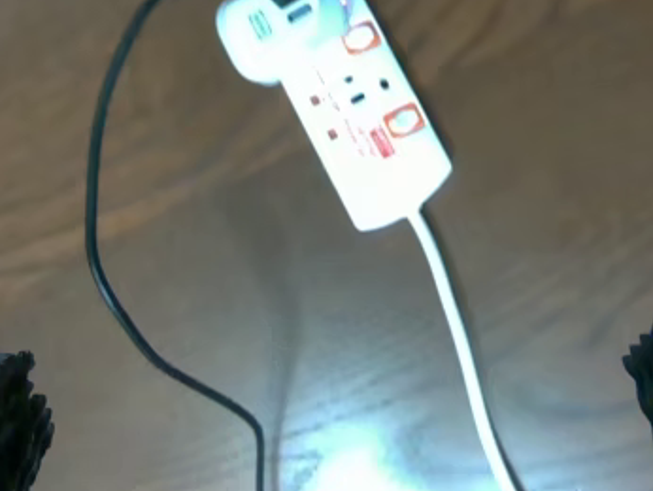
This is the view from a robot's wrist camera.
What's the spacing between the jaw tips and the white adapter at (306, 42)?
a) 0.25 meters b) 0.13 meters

a) 0.25 meters

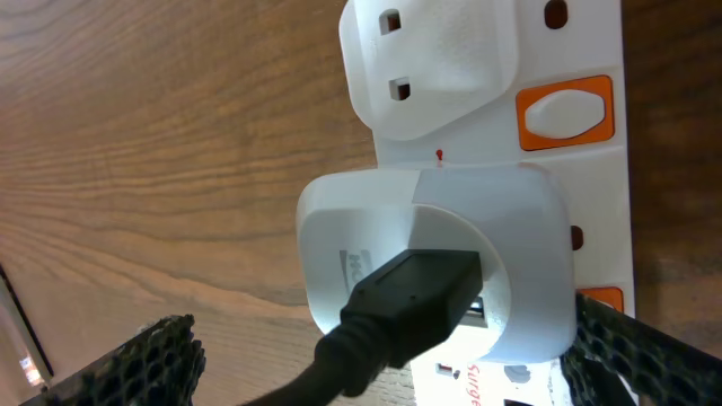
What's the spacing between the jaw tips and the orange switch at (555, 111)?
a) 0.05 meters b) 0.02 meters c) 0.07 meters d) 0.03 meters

c) 0.07 meters

